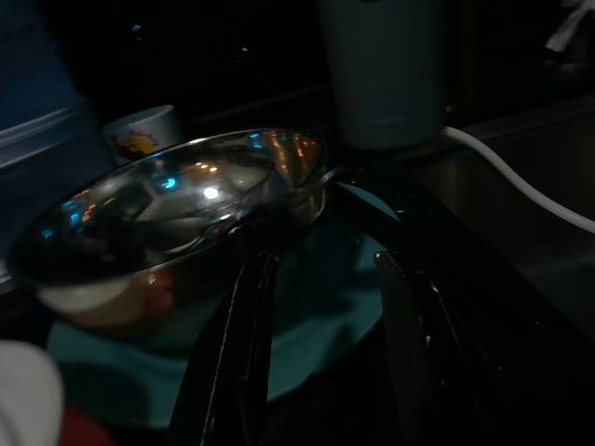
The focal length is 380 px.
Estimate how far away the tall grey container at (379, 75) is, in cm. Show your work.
Actual span ≈ 11.8 cm
Edges: (331, 75), (445, 75)
Apparent span = 445 - 331 = 114 px
Distance from the camera = focal length × actual span / apparent span = 380 × 11.8 / 114 = 39.3 cm
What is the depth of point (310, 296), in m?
0.208
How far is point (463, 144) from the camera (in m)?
0.435
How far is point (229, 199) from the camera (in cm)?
27.0
